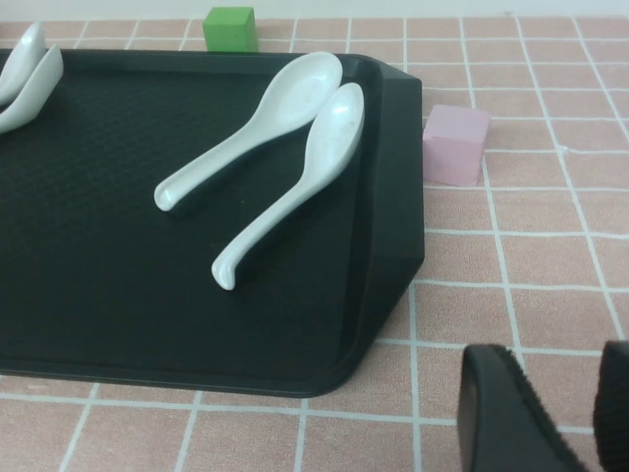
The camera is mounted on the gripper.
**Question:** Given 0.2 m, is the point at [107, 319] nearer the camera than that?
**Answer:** no

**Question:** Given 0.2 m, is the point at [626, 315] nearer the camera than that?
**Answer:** no

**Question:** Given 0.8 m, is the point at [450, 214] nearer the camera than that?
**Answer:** yes

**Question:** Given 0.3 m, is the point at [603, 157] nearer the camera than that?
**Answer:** no

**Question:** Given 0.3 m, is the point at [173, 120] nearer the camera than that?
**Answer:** no

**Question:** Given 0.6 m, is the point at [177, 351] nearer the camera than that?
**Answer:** yes

